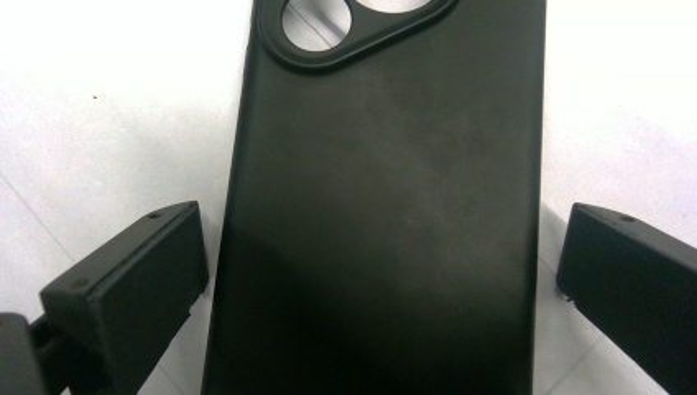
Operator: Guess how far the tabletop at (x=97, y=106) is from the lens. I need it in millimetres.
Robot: 101
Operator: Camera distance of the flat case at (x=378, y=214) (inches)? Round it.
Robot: 3
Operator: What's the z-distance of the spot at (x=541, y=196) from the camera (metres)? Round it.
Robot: 0.09
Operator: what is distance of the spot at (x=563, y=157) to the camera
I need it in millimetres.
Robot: 99
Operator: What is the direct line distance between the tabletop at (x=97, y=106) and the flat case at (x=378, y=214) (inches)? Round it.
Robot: 3
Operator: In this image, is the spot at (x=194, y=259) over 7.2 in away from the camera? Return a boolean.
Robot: False
